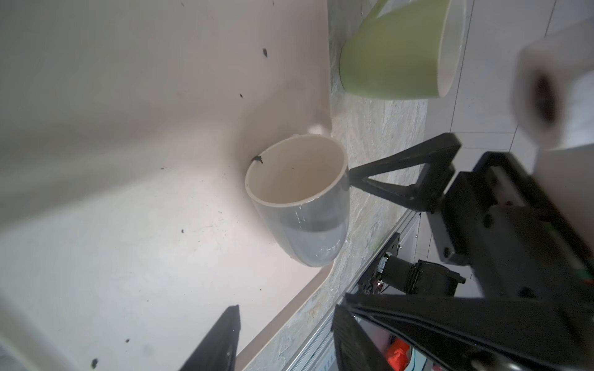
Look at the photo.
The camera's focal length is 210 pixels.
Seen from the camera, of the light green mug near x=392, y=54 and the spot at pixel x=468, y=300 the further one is the light green mug near x=392, y=54.
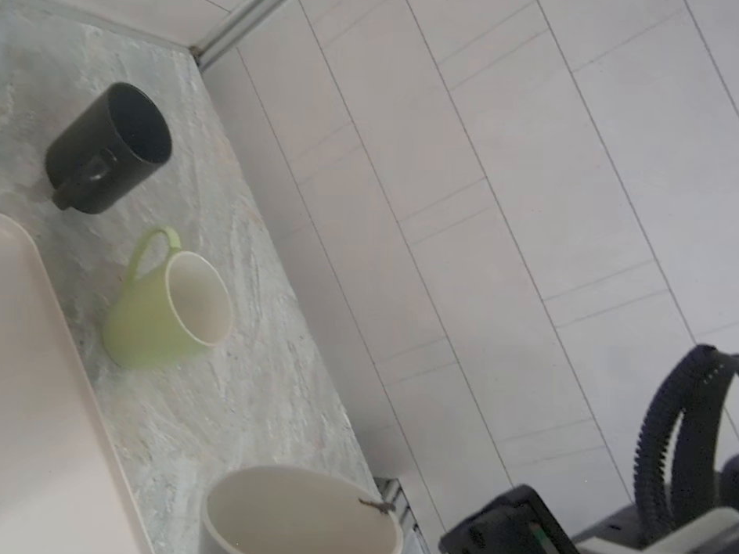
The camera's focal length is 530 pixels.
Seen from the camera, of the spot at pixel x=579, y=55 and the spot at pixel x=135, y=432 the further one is the spot at pixel x=579, y=55.
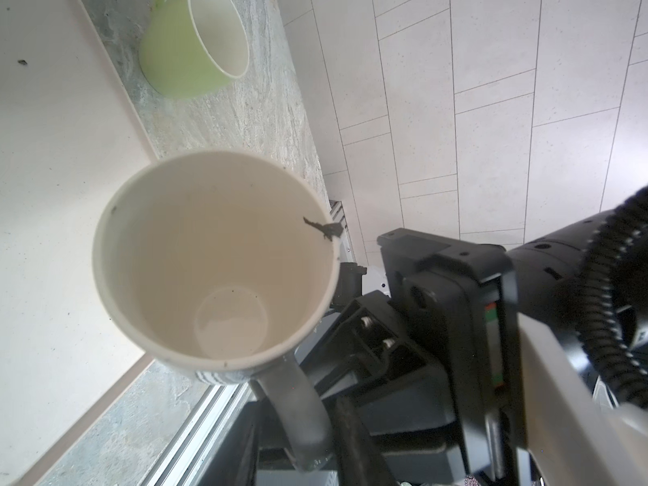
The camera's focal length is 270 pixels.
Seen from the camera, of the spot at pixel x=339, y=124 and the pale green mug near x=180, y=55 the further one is the spot at pixel x=339, y=124.
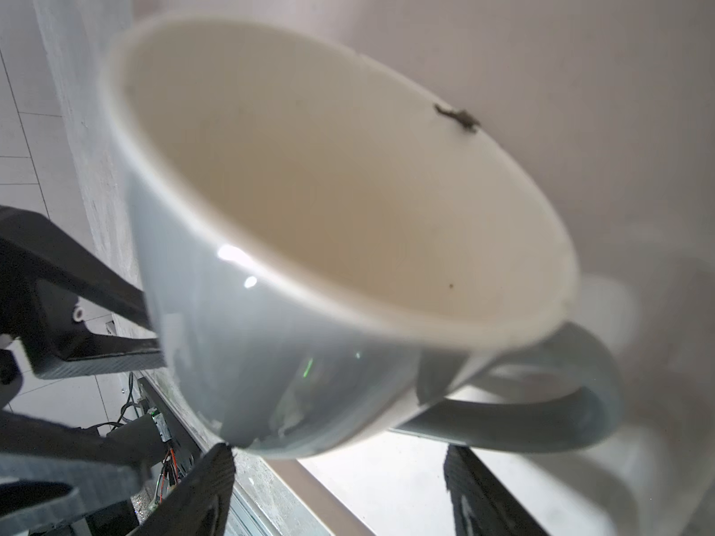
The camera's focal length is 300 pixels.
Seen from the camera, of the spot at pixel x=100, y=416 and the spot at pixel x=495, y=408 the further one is the spot at pixel x=100, y=416.
